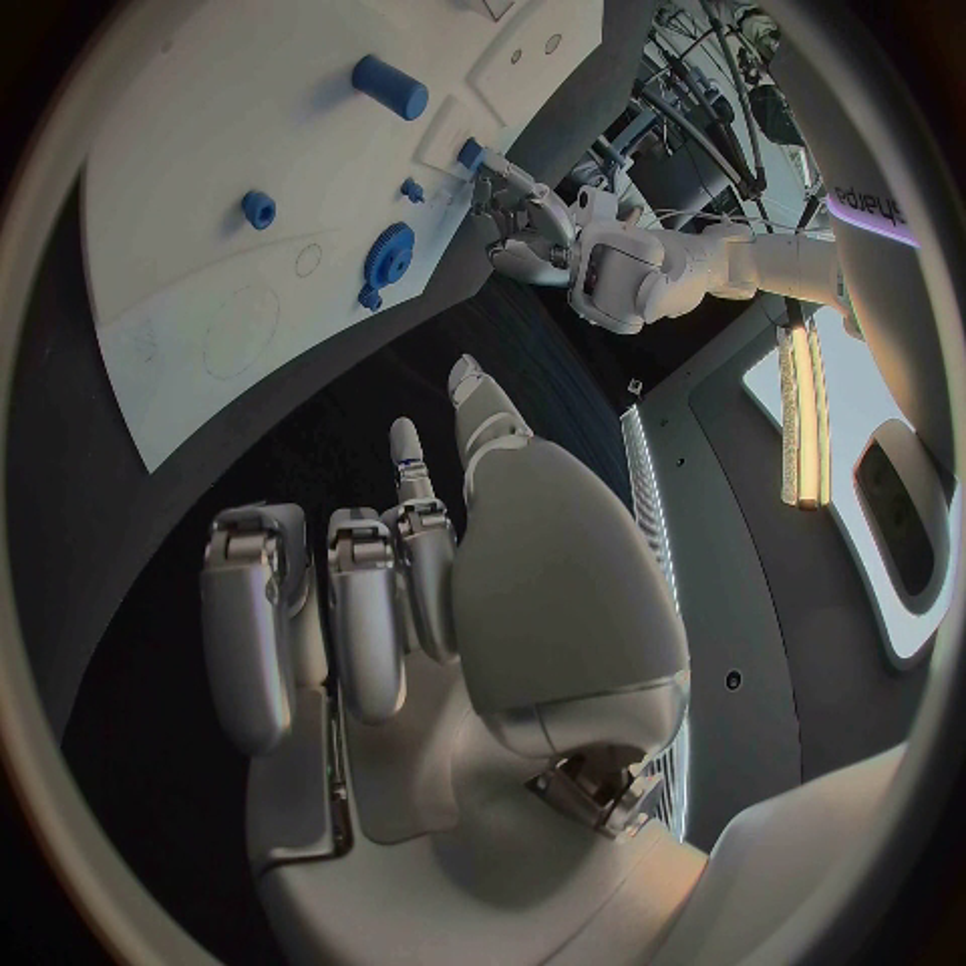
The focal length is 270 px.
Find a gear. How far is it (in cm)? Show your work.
Location: (387, 260)
Endpoints: (370, 282), (409, 230)
Apparent size = sqrt((409 - 370)^2 + (282 - 230)^2) = 65 px
True size: about 5.5 cm
Distance = focal length * true size / apparent size = 270 * 5.5 / 65 = 22.8 cm
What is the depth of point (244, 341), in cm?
14.1
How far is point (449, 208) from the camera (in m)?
0.26
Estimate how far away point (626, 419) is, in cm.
288.8
